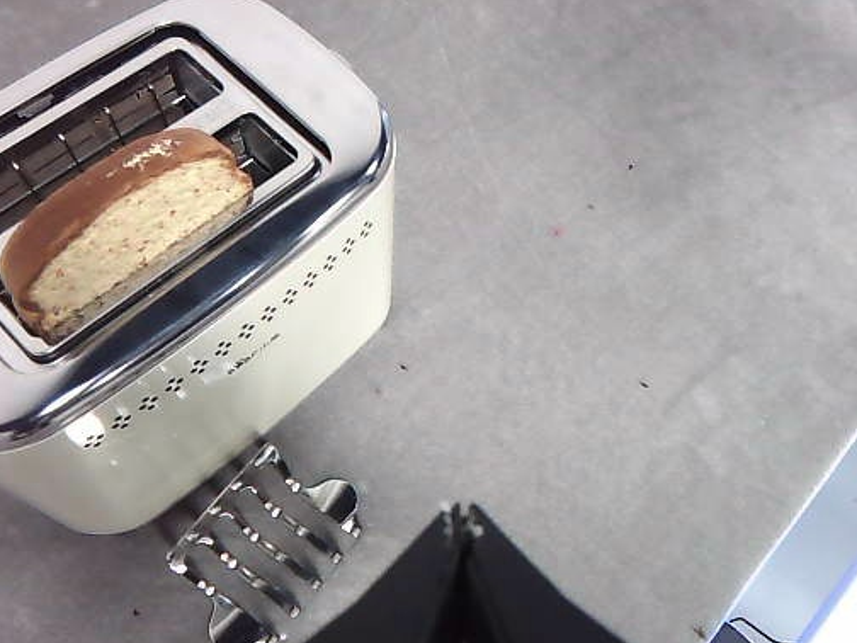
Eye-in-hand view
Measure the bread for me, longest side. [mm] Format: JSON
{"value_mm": 100}

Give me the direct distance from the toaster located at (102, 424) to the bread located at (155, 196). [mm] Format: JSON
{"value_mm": 102}

